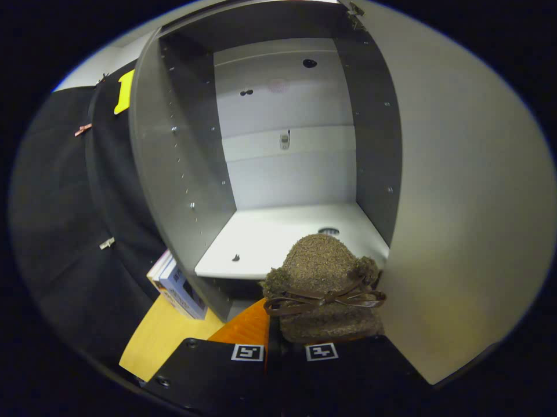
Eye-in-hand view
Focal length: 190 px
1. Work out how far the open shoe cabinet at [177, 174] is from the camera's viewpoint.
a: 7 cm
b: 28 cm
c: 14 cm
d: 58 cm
b
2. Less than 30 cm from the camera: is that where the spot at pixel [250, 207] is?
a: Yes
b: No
b
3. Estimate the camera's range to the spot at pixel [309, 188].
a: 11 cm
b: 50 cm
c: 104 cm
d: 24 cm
b
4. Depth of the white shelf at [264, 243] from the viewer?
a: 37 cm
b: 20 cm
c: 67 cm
a
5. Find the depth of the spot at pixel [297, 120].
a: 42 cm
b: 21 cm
a
